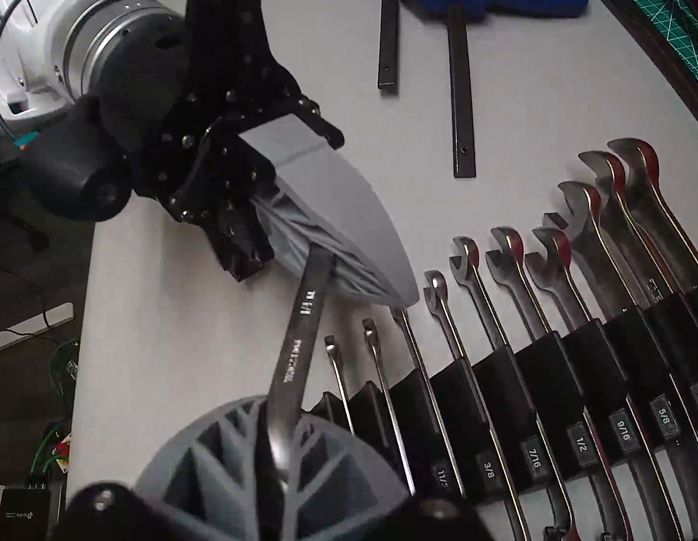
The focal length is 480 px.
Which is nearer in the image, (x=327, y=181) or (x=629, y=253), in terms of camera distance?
(x=327, y=181)

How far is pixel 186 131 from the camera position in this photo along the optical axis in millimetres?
173

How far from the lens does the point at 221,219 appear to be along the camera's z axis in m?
0.210

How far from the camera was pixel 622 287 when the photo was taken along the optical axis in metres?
0.213

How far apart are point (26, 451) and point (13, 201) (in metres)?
1.064

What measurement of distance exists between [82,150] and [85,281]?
4.799 feet

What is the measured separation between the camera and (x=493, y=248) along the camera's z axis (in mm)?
257

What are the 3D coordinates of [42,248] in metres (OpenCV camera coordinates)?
(-1.094, -0.085, 1.528)

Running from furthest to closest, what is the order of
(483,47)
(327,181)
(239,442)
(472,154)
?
1. (483,47)
2. (472,154)
3. (327,181)
4. (239,442)

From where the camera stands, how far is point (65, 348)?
1.292 metres

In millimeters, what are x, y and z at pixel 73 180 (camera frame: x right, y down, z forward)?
(-101, -34, 161)

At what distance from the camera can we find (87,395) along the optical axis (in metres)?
0.251

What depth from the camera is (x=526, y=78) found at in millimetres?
314

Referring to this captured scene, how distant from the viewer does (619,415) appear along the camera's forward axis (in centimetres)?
18.4

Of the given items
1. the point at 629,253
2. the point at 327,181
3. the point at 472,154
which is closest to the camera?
the point at 327,181

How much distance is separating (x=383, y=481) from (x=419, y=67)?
315 mm

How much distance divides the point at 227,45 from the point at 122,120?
0.190 ft

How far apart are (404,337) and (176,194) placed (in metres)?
0.129

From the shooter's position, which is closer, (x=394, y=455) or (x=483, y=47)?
(x=394, y=455)

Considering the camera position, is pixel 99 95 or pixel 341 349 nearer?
pixel 99 95

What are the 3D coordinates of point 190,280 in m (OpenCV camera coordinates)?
(-0.096, 0.006, 0.279)

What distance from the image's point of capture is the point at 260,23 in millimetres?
160

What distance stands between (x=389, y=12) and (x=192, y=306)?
26.4 centimetres
